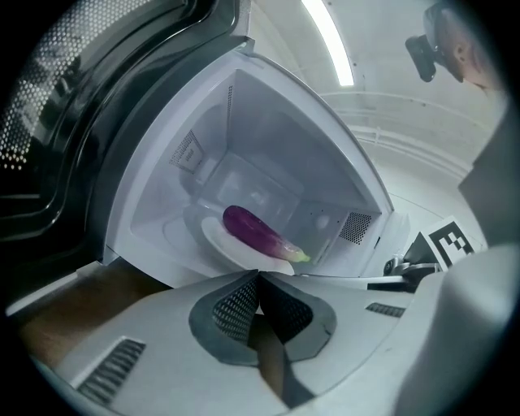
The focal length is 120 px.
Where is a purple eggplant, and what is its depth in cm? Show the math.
Location: (242, 224)
Edges: (224, 212), (298, 261)
Apparent size = √((298 − 224)² + (261 − 212)²) = 89 px
Physical size ≈ 14.5 cm
Depth = focal length × physical size ÷ apparent size = 120 × 14.5 ÷ 89 = 19.6 cm
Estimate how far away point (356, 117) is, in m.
1.642
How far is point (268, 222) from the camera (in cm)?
38.7
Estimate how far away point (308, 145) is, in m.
0.138
